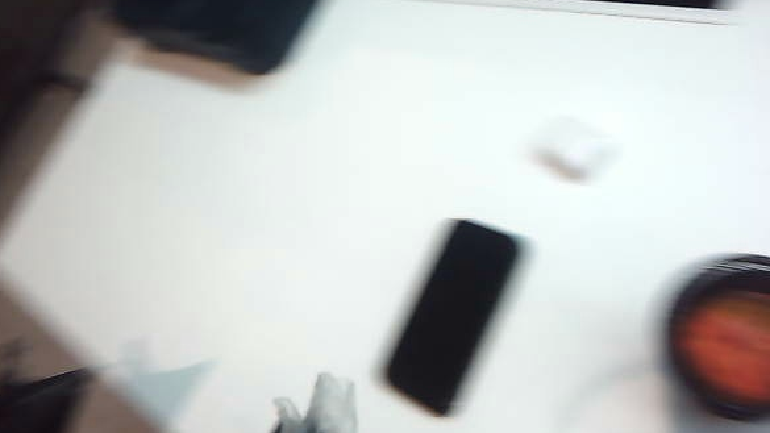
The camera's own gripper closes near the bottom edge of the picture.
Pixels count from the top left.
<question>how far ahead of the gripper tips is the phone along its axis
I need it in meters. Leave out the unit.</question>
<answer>0.336</answer>
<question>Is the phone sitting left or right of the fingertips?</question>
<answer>right</answer>
